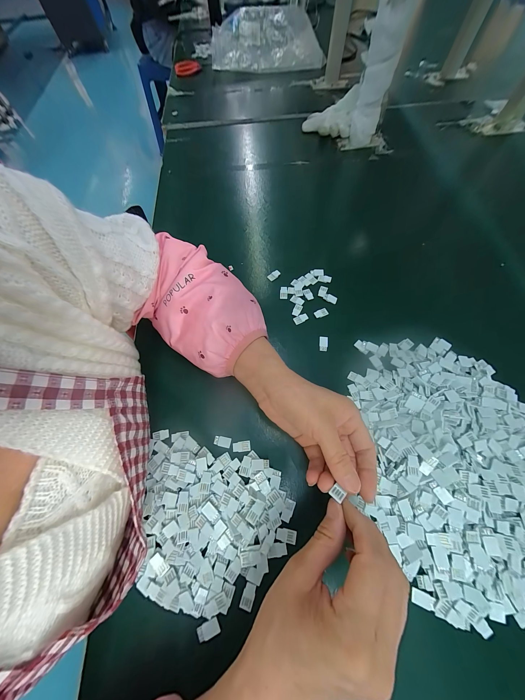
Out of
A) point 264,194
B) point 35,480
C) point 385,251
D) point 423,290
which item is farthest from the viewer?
point 423,290

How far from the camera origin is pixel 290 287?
1.180 ft

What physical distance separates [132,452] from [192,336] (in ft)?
0.420

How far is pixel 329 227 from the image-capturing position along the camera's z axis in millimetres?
773

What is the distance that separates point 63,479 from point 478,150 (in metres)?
0.980

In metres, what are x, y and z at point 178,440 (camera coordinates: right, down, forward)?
(-0.102, 0.109, 0.274)

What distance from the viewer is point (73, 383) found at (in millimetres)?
175

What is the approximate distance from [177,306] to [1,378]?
0.502 ft

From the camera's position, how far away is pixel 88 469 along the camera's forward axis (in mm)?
189

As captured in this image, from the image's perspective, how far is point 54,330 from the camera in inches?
6.39

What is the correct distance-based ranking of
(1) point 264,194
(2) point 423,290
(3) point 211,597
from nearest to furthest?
(3) point 211,597
(1) point 264,194
(2) point 423,290

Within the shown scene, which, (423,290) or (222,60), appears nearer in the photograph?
(222,60)

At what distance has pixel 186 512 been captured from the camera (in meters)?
0.240

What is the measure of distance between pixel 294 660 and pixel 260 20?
1.243 meters

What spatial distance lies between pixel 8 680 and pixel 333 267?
1110 millimetres

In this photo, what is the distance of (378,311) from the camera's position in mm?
1181

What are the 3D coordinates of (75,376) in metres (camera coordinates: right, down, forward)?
(-0.147, 0.021, 0.177)

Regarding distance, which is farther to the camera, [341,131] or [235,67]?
[235,67]

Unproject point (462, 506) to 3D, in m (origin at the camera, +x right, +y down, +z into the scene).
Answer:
(0.195, 0.152, 0.221)

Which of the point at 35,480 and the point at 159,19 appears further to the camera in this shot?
the point at 159,19

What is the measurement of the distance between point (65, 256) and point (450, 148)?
816mm

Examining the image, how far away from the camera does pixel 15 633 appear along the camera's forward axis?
14.0cm

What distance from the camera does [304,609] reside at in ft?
0.466
